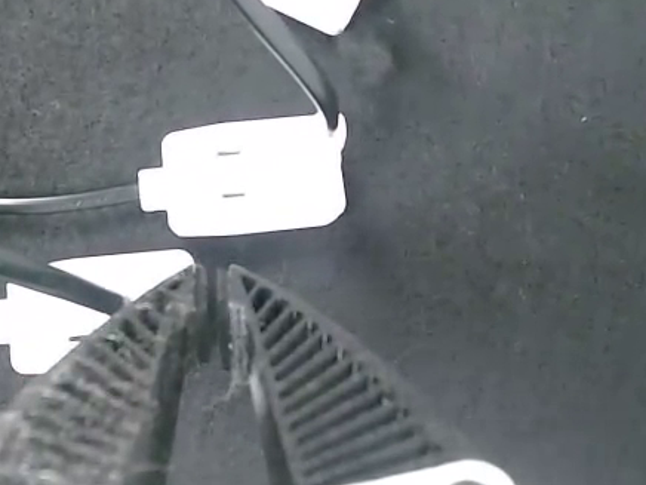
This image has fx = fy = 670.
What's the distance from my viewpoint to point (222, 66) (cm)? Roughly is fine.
20 cm

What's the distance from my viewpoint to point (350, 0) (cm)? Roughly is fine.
19 cm

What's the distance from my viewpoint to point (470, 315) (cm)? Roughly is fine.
20 cm

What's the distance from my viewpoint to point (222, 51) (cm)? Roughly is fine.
20 cm

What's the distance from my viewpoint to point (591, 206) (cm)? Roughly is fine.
21 cm

